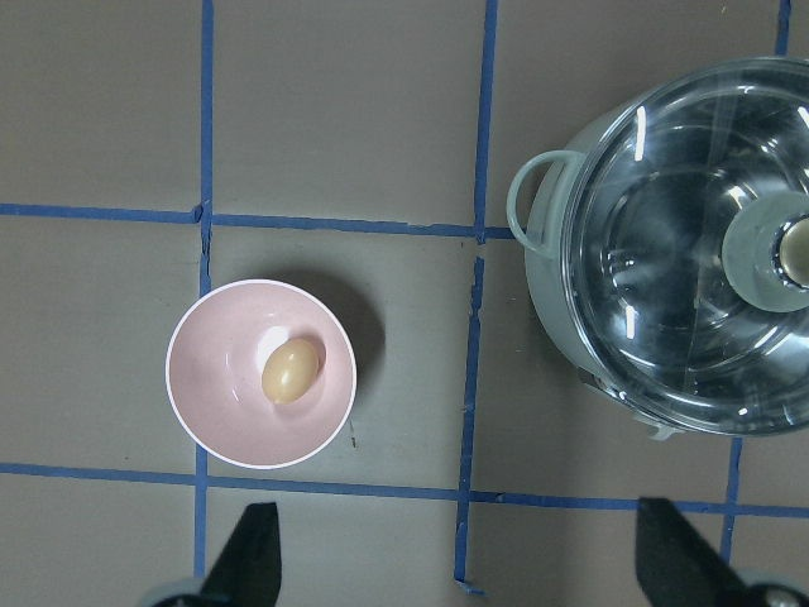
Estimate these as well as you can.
Question: Tell me the sideways offset of the tan egg relative to the end effector. (in cm) Just the number. Use signs: + is right.
Answer: -11.2

Question: Would moving the gripper 25 cm in its pointing direction leave it still before the tan egg? Reply YES or NO.
Answer: YES

